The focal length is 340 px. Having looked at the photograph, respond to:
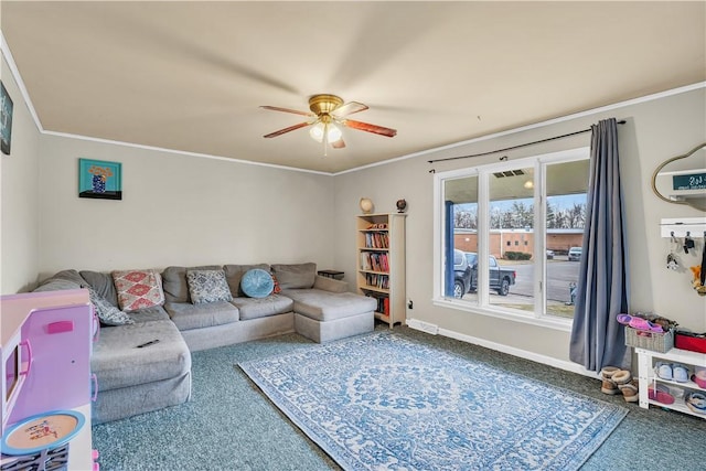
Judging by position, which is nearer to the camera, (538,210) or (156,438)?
(156,438)

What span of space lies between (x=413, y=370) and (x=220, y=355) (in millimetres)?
1992

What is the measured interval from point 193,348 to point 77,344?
8.15ft

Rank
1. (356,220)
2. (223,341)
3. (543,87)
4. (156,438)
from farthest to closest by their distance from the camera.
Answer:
(356,220) > (223,341) > (543,87) > (156,438)

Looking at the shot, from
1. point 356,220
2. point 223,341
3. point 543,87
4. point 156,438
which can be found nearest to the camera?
point 156,438

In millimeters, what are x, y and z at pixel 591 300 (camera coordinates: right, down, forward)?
(2035, 555, 2869)

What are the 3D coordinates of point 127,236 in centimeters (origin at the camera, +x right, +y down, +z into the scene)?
(-276, 1, 411)

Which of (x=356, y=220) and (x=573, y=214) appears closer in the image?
(x=573, y=214)

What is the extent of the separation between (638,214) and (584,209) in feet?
1.54

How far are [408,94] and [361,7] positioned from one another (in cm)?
109

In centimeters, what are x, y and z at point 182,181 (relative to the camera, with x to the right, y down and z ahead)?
(-227, -72, 448)

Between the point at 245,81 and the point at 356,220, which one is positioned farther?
the point at 356,220

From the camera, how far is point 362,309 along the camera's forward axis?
4273mm

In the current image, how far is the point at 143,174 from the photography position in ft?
13.8

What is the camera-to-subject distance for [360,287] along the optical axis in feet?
16.8

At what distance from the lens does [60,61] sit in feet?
7.04

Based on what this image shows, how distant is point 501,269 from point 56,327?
3.82 meters

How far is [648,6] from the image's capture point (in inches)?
64.0

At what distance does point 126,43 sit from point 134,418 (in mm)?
2424

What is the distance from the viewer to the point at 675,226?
99.7 inches

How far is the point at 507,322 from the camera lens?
3.62 m

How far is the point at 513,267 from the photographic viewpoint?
12.2 feet

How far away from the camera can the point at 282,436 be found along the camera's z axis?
2176mm
